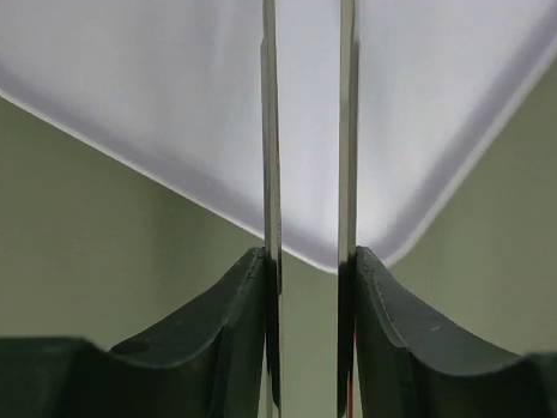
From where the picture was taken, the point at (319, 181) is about 220 millimeters away.
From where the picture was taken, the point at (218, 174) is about 221 millimeters away.
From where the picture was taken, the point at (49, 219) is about 236 millimeters away.
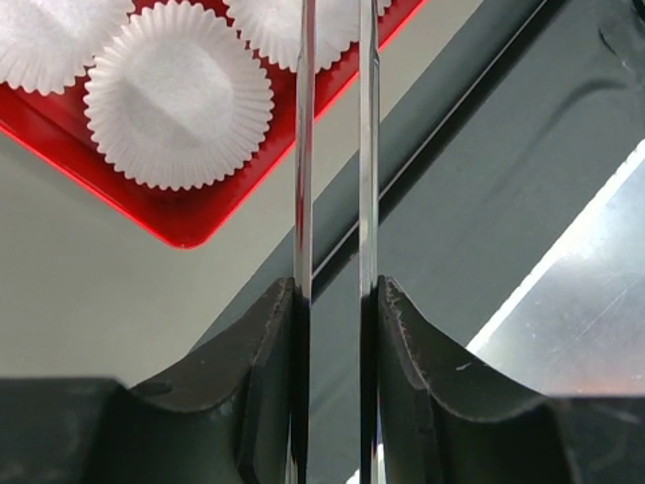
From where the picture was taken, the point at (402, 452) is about 83 millimeters away.
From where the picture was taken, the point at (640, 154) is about 348 millimeters away.
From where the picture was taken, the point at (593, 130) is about 326 millimeters away.
